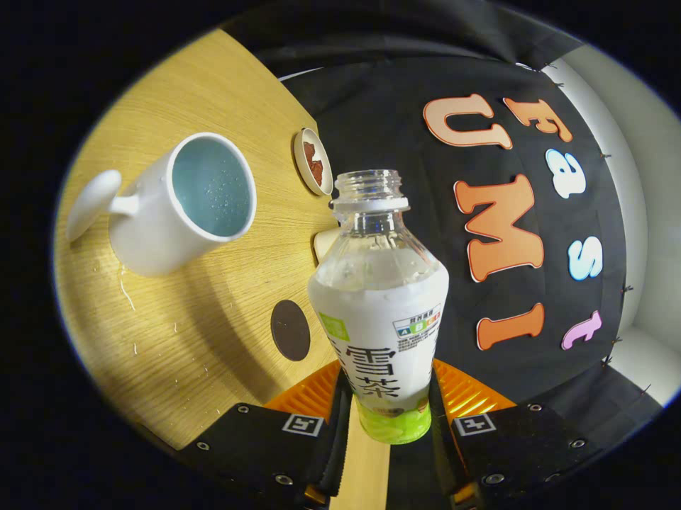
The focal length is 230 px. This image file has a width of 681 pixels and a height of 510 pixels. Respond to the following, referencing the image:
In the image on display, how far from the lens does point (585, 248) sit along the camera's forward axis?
52.0cm

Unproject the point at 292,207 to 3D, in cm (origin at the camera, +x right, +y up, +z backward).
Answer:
(-10.9, 12.0, -50.0)

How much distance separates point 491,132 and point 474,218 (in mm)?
404

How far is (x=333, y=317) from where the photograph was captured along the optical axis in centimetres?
8.3

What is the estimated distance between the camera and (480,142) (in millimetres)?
605

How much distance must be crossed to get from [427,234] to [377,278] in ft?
2.08

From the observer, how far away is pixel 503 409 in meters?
0.06

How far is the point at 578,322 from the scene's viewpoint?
0.53m

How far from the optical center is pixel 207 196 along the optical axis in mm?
174

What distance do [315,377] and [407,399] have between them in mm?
54

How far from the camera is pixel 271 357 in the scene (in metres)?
0.28

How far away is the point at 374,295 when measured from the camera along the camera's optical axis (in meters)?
0.08

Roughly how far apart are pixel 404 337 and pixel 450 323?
69.7 centimetres

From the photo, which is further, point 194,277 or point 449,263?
point 449,263

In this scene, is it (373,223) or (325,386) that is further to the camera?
(325,386)

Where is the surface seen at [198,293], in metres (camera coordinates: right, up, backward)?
(-0.157, -0.044, -0.216)

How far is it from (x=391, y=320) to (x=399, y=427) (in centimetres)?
11.0

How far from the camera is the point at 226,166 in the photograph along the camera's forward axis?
0.16 m

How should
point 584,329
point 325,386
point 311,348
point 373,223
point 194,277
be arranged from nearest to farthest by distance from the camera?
point 373,223
point 325,386
point 194,277
point 311,348
point 584,329

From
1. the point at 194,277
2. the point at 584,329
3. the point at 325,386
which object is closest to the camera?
the point at 325,386

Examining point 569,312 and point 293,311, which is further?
point 569,312

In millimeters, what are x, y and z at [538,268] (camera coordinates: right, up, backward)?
(662, -48, -576)

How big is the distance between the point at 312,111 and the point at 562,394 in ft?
6.02
